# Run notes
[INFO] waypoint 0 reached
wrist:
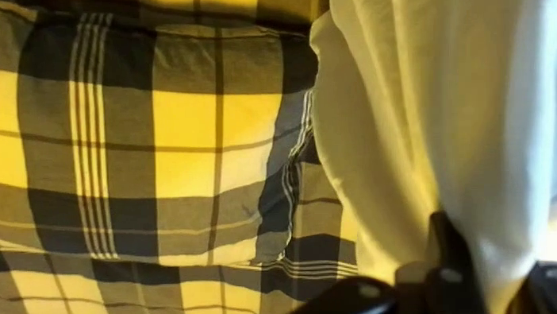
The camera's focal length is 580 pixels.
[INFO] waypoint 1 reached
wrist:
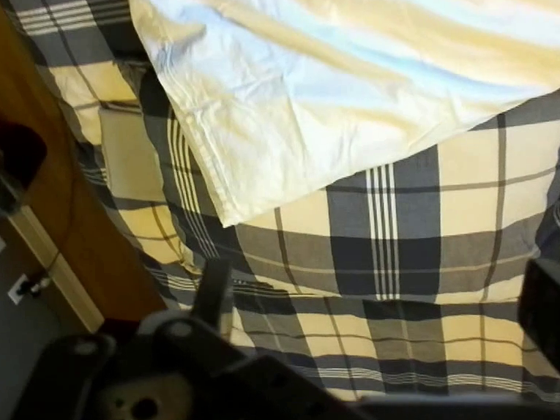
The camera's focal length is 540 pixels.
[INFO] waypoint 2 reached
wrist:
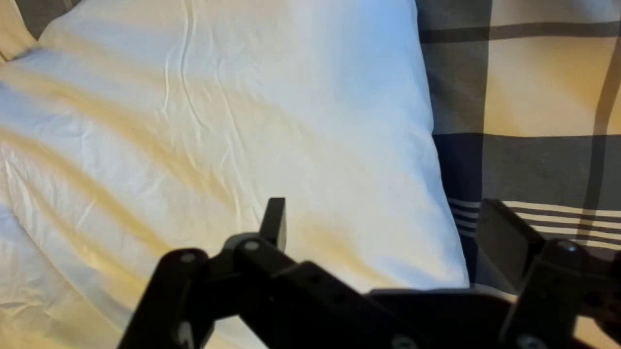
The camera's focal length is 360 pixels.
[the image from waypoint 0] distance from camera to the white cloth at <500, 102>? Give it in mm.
134 mm
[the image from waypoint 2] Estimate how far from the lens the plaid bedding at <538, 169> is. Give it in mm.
286 mm
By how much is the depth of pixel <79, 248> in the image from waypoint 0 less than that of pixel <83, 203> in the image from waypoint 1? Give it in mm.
1279 mm
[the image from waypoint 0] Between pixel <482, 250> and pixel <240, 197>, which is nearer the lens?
pixel <482, 250>
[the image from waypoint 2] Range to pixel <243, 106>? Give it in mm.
245 mm
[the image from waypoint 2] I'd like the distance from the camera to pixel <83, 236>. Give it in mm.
367 mm
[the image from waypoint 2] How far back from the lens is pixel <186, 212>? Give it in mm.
289 mm
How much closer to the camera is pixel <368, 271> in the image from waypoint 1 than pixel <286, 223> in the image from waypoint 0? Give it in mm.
146 mm
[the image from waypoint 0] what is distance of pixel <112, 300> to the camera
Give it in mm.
1184 mm
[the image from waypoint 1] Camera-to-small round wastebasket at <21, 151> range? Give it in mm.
1925 mm
